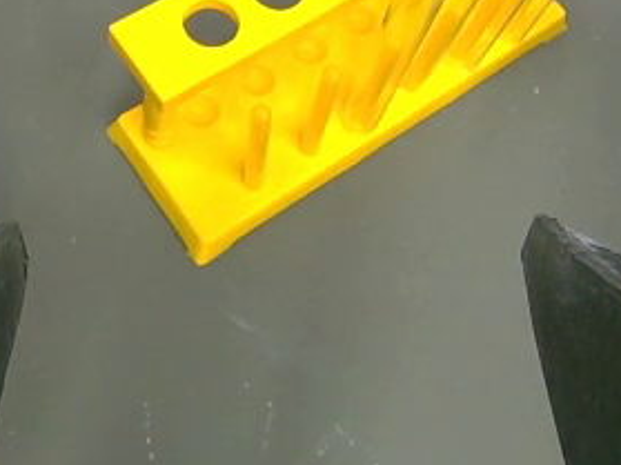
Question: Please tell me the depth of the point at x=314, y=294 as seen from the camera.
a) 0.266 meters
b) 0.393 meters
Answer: b

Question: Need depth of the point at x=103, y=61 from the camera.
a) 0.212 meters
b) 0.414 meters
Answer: b

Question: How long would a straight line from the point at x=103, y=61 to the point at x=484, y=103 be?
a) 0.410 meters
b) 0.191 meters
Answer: b

